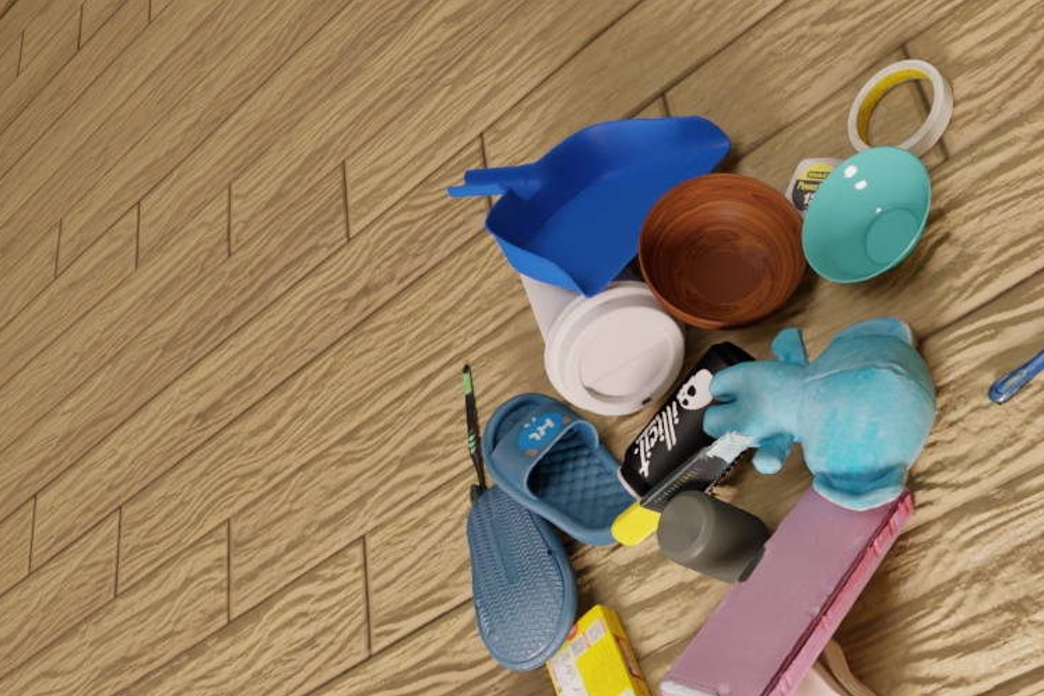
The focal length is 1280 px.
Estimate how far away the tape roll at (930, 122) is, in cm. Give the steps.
Opposite edges: (850, 108), (952, 108)
Real span across the line of sight ~ 8.9 cm
Span in the image = 952 - 850 = 102 px
Distance = focal length * real span / span in the image = 1280 * 8.9 / 102 = 111.7 cm
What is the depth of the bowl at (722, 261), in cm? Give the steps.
Opposite edges: (638, 261), (806, 261)
Real span across the line of sight ~ 14.9 cm
Span in the image = 806 - 638 = 168 px
Distance = focal length * real span / span in the image = 1280 * 14.9 / 168 = 113.5 cm
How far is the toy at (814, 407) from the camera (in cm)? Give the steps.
Opposite edges: (704, 414), (937, 413)
Real span across the line of sight ~ 18.2 cm
Span in the image = sqrt((937 - 704)**2 + (414 - 413)**2) = 233 px
Distance = focal length * real span / span in the image = 1280 * 18.2 / 233 = 100.0 cm
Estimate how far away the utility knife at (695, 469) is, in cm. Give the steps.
Opposite edges: (616, 541), (748, 436)
Real span across the line of sight ~ 13.4 cm
Span in the image = sqrt((748 - 616)**2 + (541 - 436)**2) = 169 px
Distance = focal length * real span / span in the image = 1280 * 13.4 / 169 = 101.5 cm
